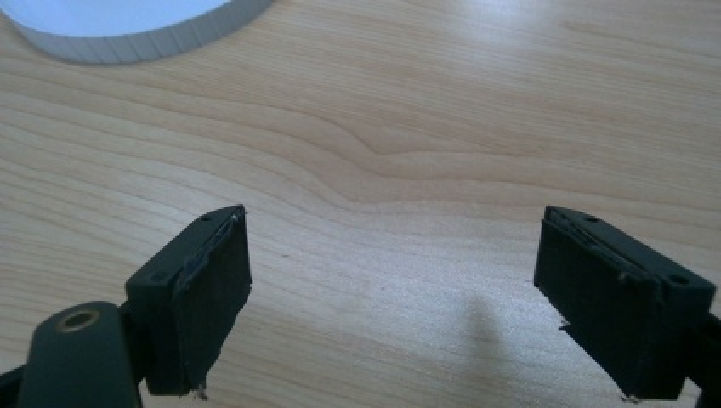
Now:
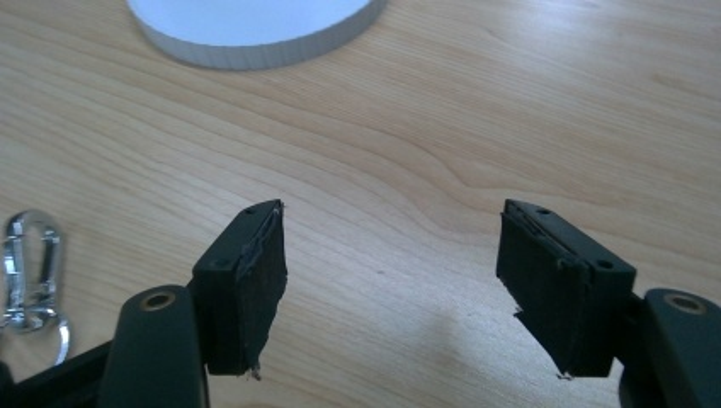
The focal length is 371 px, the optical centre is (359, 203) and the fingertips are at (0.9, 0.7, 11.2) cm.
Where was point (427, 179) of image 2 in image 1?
[334, 151]
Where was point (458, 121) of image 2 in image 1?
[365, 89]
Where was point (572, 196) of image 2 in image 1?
[488, 150]
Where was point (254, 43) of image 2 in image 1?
[138, 30]
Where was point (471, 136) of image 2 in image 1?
[380, 102]
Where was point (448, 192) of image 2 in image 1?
[356, 163]
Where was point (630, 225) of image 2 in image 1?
[548, 172]
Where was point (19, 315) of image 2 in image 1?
out of view
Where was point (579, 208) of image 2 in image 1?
[495, 162]
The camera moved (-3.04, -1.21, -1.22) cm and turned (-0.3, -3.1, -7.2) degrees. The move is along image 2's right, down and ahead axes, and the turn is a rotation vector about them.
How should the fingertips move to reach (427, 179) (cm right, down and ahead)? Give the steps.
In image 1: (334, 151)
Lens distortion: small
Corrected for the turn = (334, 151) rotated by (0.3, 3.1, 7.2) degrees = (361, 148)
Parallax in x = 361 - 427 = -66 px
Pixels from centre = 361 - 359 = 2 px
Depth = (focal length * move right - pixels from centre * move ahead) / parallax = (371 * (-3.04) - 2 * (-1.22)) / (-66) = (-1127.84 - (-2.44)) / (-66) = -1125.4 / (-66) = 17.1 cm
Right of the camera = (x - centre x) * depth / focal length = (427 - 359) * 17.1 / 371 = 3.1 cm
Down from the camera = (y - centre y) * depth / focal length = (179 - 203) * 17.1 / 371 = -1.1 cm
Offset = (right, down, depth) - fingertips = (3.1, -1.1, 17.1) - (0.9, 0.7, 11.2) = (2.2, -1.8, 5.9) cm
Between the fingers? no
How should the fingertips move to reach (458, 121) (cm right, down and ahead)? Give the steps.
In image 1: (365, 89)
Lens distortion: small
Corrected for the turn = (365, 89) rotated by (0.3, 3.1, 7.2) degrees = (400, 89)
Parallax in x = 400 - 458 = -58 px
Pixels from centre = 400 - 359 = 41 px
Depth = (focal length * move right - pixels from centre * move ahead) / parallax = (371 * (-3.04) - 41 * (-1.22)) / (-58) = (-1127.84 - (-50.02)) / (-58) = -1077.82 / (-58) = 18.6 cm
Right of the camera = (x - centre x) * depth / focal length = (458 - 359) * 18.6 / 371 = 5.0 cm
Down from the camera = (y - centre y) * depth / focal length = (121 - 203) * 18.6 / 371 = -4.1 cm
Offset = (right, down, depth) - fingertips = (5.0, -4.1, 18.6) - (0.9, 0.7, 11.2) = (4.1, -4.8, 7.4) cm
Between the fingers? no
